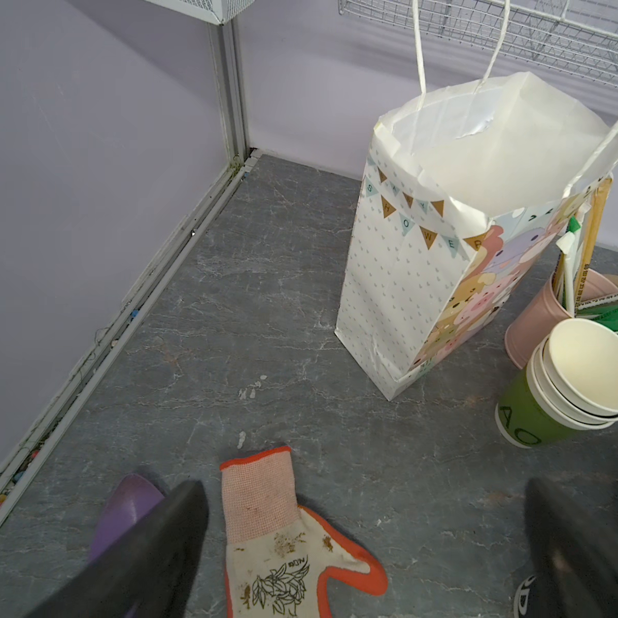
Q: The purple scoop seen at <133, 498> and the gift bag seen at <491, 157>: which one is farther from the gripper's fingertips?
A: gift bag
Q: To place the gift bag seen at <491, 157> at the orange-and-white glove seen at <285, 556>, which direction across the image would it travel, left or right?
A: left
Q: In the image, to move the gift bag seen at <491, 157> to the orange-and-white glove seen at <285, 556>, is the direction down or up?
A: down
